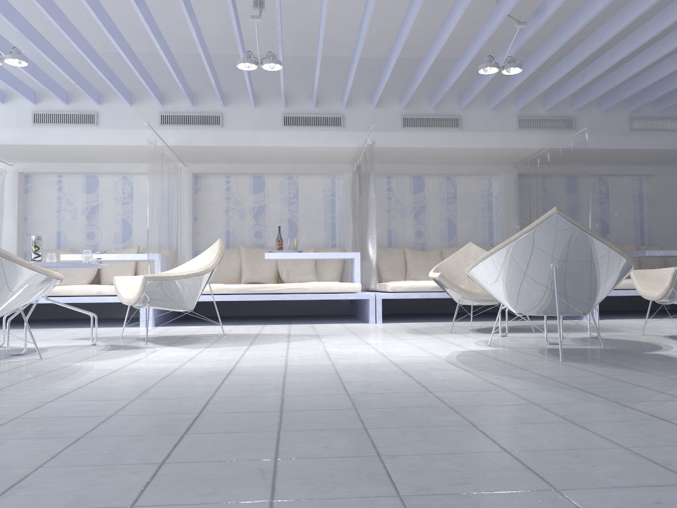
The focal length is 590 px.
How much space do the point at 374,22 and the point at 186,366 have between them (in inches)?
176

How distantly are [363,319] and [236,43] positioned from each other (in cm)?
335

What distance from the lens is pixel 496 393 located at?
6.69 ft

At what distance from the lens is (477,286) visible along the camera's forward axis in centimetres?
503

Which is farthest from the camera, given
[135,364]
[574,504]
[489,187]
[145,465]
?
[489,187]

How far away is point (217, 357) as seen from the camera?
3.16 meters

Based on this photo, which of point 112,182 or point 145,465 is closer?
point 145,465

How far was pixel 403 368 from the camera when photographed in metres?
2.66

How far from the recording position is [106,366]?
2.84 meters

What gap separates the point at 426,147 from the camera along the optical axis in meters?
6.93

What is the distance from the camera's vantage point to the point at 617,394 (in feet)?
6.53

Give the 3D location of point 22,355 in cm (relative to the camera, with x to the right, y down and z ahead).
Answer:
(-181, 58, 336)

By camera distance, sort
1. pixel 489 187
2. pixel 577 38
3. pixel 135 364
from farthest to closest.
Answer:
pixel 489 187 → pixel 577 38 → pixel 135 364

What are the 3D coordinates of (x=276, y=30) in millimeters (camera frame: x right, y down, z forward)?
(-661, -2360, 6201)

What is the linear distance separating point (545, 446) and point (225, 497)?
0.75 m

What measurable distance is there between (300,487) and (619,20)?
4994 millimetres

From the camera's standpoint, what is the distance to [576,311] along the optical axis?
123 inches

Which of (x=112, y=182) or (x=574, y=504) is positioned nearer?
(x=574, y=504)

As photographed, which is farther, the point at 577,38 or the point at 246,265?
the point at 246,265

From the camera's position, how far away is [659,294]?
3769 millimetres

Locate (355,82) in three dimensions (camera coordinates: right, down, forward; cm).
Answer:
(20, -202, 691)

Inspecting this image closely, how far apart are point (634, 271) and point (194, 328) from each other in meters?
3.72

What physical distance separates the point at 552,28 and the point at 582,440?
5834mm
